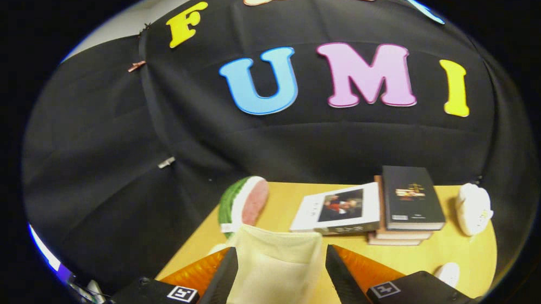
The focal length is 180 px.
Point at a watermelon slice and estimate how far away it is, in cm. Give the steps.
Position in the image: (245, 196)
Endpoints: (221, 196), (259, 214)
Apparent span = √((259 − 221)² + (214 − 196)²) = 42 px
Physical span ≈ 15.4 cm
Depth = focal length × physical span / apparent span = 180 × 15.4 / 42 = 66.0 cm
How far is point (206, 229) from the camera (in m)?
0.659
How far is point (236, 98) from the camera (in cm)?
72.1
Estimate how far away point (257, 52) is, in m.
0.560
